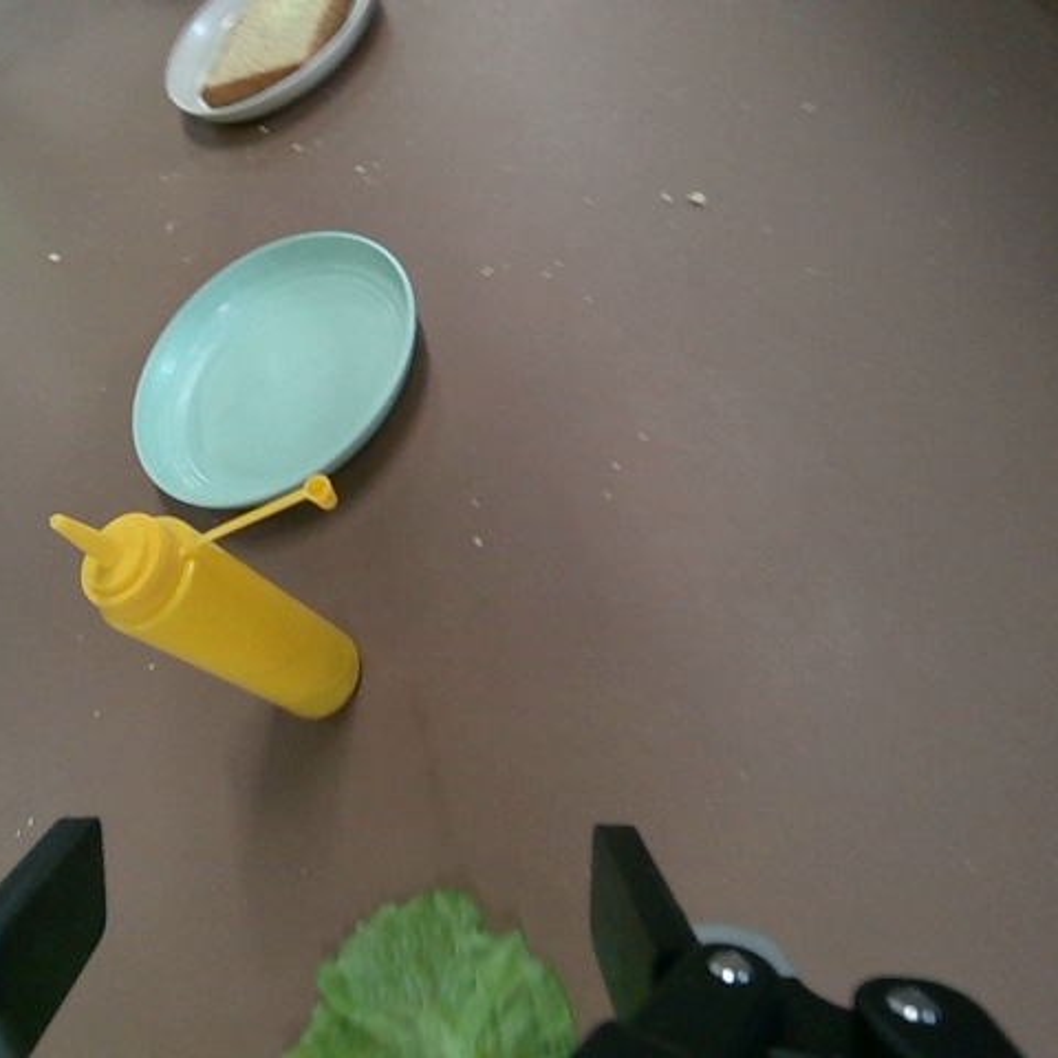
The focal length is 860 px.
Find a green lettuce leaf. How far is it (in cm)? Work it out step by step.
Location: (422, 981)
Edge pixels: (318, 974), (554, 974)
Apparent size = 554 - 318 = 236 px
True size ≈ 10.0 cm
Depth = focal length × true size / apparent size = 860 × 10.0 / 236 = 36.4 cm
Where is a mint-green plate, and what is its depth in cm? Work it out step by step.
Location: (281, 364)
Edge pixels: (161, 486), (392, 255)
Apparent size = √((392 - 161)² + (486 - 255)²) = 327 px
True size ≈ 19.6 cm
Depth = focal length × true size / apparent size = 860 × 19.6 / 327 = 51.5 cm
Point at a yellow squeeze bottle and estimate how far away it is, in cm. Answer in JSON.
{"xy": [157, 578], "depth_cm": 29.8}
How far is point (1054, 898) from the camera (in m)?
0.281
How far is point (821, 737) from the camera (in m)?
0.329
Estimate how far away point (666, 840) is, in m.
0.337
